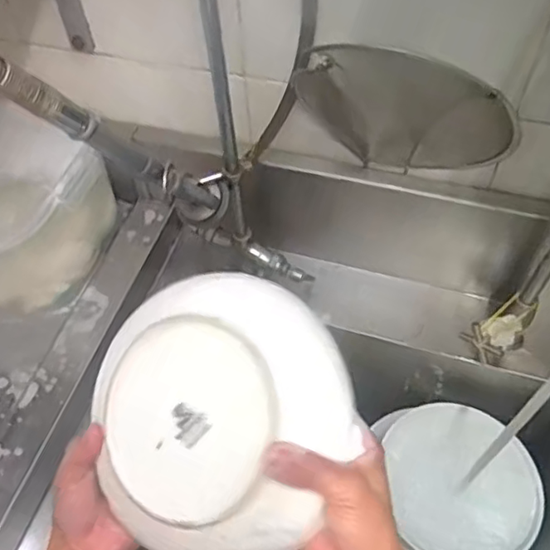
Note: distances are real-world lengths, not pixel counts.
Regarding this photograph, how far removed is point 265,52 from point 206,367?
37.6 centimetres

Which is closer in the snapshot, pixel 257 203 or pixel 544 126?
pixel 544 126

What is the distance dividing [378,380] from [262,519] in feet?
1.46

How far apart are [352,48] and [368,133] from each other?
0.13 meters

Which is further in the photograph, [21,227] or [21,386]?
[21,386]

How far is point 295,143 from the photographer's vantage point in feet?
2.34

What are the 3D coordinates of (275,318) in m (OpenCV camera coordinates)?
(0.000, 0.033, 0.435)

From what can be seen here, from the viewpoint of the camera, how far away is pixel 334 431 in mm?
415

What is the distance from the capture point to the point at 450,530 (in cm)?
71.3

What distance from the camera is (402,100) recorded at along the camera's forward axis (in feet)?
1.92

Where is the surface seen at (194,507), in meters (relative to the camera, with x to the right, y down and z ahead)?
(-0.058, 0.168, 0.424)

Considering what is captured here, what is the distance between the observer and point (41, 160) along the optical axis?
27.75 inches

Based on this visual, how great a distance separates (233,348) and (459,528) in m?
0.45

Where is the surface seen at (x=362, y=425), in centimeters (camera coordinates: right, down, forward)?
(6.6, 11.3, 44.4)

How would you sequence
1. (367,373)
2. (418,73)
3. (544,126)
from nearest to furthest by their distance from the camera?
(418,73)
(544,126)
(367,373)

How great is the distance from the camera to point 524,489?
73.0 centimetres

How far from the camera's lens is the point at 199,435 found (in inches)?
17.12

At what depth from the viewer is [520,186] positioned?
663 millimetres

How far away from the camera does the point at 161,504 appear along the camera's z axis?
17.08 inches

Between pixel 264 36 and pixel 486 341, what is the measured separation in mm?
433

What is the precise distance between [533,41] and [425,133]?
0.14 metres

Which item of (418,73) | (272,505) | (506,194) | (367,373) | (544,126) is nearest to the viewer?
(272,505)

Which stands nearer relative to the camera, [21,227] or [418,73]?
[418,73]
